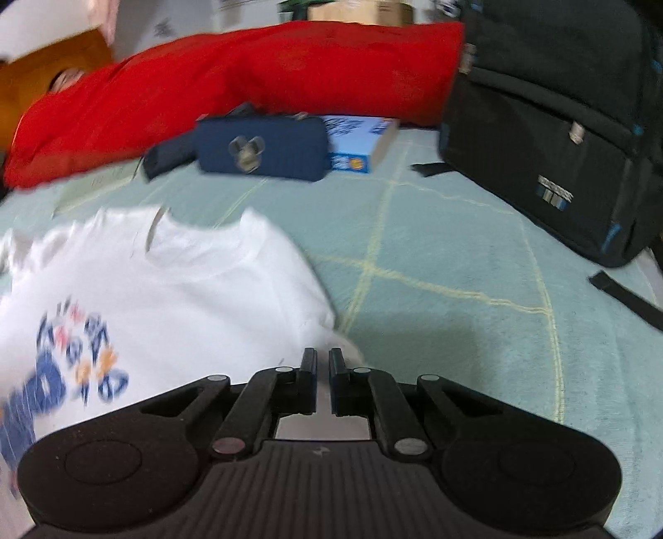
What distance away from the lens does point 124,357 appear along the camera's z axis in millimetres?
173

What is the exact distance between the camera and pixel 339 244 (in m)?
0.256

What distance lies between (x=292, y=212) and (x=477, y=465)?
0.914 ft

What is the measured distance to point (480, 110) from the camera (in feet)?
0.968

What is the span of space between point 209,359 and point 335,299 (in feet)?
0.305

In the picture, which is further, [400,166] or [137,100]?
[137,100]

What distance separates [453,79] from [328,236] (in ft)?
0.966

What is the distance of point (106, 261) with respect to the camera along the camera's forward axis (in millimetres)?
253

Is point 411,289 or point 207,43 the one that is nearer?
point 411,289

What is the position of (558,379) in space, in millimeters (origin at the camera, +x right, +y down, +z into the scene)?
(159, 63, 154)

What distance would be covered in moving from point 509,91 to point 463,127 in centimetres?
8.6

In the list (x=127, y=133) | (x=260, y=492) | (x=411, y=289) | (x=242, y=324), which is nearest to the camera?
(x=260, y=492)

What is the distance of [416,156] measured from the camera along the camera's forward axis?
0.384 m

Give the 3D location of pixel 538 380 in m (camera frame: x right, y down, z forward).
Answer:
(0.141, 0.062, 0.156)

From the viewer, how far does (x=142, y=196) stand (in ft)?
1.213

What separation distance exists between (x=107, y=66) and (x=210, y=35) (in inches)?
14.64

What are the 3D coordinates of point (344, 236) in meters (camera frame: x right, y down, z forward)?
(0.021, -0.041, 0.263)

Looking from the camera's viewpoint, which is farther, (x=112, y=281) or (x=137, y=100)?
(x=137, y=100)

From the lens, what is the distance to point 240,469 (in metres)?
0.051

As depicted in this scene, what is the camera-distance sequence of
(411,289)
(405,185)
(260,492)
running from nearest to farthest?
(260,492) < (411,289) < (405,185)

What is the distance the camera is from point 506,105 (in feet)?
0.853

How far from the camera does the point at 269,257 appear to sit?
0.753 feet
